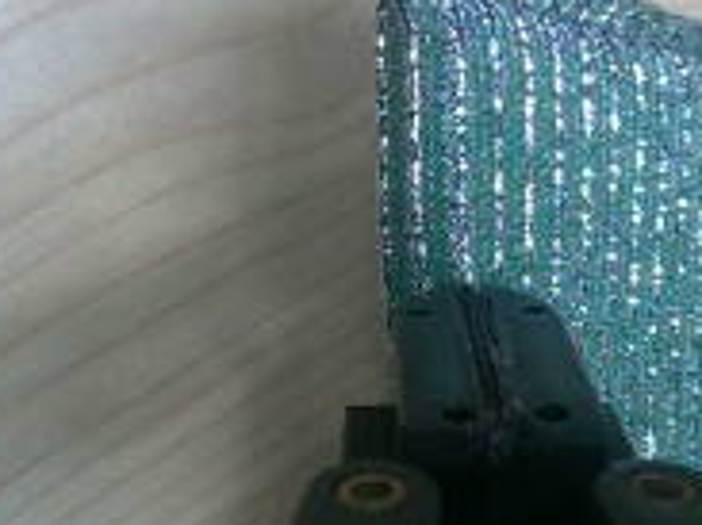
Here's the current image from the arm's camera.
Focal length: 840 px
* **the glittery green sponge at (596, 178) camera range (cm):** 14.2
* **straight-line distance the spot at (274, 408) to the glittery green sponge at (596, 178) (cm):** 6.9
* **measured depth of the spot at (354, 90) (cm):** 15.0
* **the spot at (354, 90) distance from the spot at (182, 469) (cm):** 7.4
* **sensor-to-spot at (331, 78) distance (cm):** 14.9
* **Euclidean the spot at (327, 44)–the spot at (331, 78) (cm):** 0.6
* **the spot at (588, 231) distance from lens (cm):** 14.3
